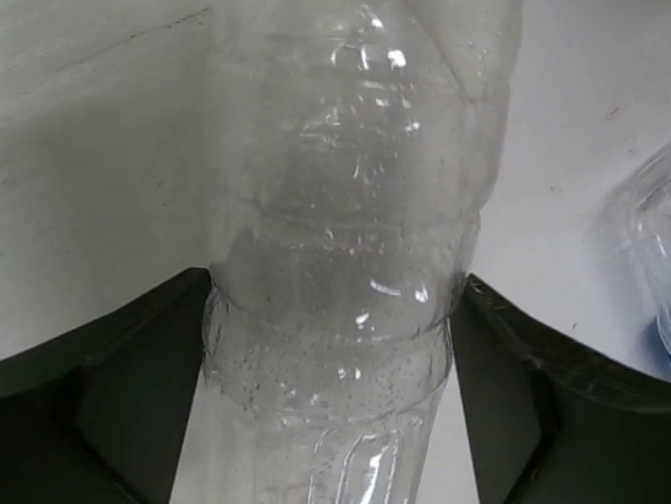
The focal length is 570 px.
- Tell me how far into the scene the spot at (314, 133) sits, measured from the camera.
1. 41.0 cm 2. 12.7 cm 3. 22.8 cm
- 2. 12.7 cm
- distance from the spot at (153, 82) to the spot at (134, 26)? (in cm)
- 1.3 cm
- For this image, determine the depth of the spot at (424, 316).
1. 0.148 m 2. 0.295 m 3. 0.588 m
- 1. 0.148 m
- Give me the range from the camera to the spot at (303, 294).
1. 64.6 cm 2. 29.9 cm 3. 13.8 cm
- 3. 13.8 cm
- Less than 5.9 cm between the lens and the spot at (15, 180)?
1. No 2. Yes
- 1. No
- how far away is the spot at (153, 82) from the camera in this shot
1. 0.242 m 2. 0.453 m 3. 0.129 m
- 3. 0.129 m
